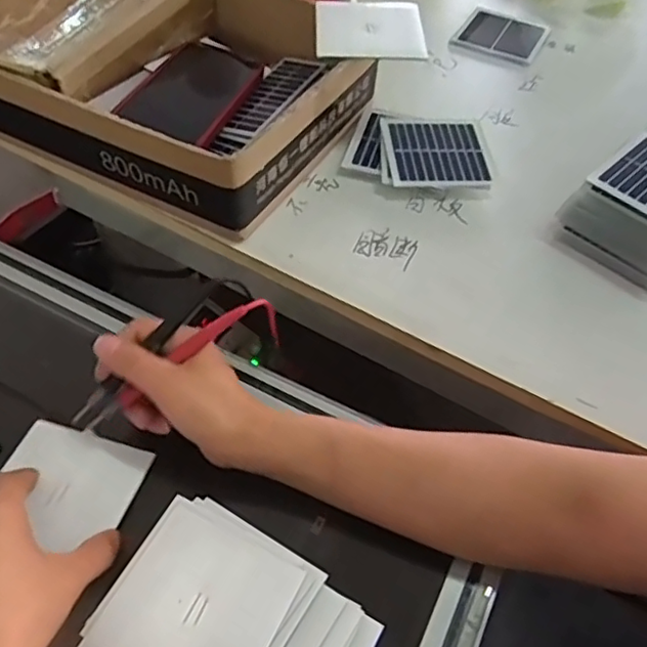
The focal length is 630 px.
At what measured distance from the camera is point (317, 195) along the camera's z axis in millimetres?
518

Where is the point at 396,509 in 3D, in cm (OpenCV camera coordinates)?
(4.4, 11.2, 38.1)

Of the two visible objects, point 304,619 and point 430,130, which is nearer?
point 304,619

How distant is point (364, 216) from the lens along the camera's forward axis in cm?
50.2

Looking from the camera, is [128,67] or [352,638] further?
[128,67]

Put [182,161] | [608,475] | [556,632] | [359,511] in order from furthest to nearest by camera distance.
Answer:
[556,632]
[182,161]
[359,511]
[608,475]

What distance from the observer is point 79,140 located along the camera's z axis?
48.9cm

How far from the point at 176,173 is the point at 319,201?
119 millimetres

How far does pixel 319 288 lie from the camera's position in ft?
1.500

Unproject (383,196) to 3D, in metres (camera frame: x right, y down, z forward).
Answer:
(0.049, -0.105, 0.520)

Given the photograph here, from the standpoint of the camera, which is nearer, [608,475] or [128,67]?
[608,475]

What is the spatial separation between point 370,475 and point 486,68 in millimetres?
468

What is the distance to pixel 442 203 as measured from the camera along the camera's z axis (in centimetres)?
51.7

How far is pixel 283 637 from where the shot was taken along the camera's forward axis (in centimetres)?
34.5

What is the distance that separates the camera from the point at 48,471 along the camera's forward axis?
16.35 inches

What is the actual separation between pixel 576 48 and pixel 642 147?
266mm

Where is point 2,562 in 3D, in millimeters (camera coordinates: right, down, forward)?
(-156, 117, 309)

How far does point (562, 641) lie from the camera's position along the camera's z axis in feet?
1.929

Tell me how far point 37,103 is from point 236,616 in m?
0.387

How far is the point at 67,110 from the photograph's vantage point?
464mm

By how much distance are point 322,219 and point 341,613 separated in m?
0.283

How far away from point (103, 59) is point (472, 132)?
31.5 centimetres

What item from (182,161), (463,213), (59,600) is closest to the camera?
(59,600)
